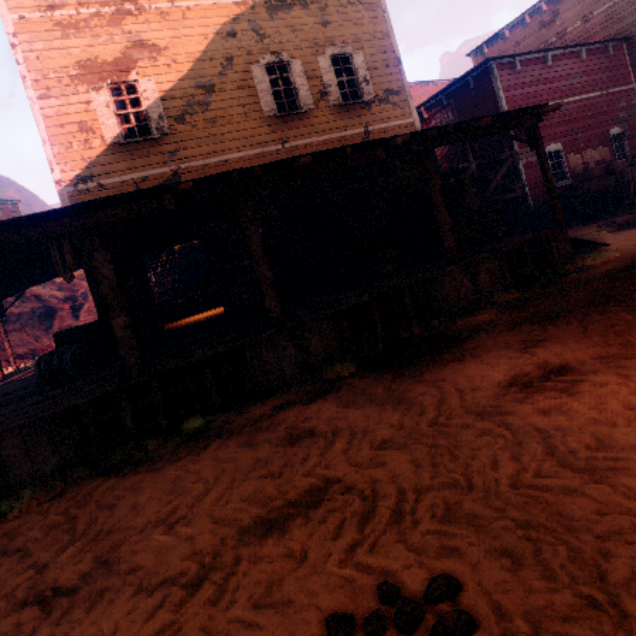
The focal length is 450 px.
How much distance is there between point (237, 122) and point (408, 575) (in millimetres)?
10982

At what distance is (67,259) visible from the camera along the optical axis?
665cm

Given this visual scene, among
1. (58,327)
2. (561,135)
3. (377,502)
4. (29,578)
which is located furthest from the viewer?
(58,327)

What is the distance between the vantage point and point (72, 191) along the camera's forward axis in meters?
10.0

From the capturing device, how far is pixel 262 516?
13.9 ft

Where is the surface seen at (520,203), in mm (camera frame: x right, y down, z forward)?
(7111, -4082, 15654)

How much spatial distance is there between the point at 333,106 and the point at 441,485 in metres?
11.2

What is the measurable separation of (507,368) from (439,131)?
5224mm

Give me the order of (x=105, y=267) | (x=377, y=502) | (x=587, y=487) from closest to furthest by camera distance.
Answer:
(x=587, y=487) < (x=377, y=502) < (x=105, y=267)

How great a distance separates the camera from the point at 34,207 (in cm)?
7608

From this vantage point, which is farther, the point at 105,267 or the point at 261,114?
the point at 261,114

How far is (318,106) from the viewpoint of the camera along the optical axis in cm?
1210

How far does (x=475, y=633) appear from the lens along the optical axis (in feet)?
8.33

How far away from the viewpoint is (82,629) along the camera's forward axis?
3495mm

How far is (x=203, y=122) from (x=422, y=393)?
8894mm

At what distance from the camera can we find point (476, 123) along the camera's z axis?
28.7 feet

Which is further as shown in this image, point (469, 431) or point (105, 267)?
point (105, 267)

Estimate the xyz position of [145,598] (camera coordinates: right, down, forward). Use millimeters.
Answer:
(-1295, 2069, 3628)

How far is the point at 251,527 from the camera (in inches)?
162

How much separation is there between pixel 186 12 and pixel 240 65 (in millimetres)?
1809

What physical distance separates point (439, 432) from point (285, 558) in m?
2.00

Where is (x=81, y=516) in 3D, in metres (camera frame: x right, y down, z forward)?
(-2.65, 2.19, 5.32)

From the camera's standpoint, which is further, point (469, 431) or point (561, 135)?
point (561, 135)
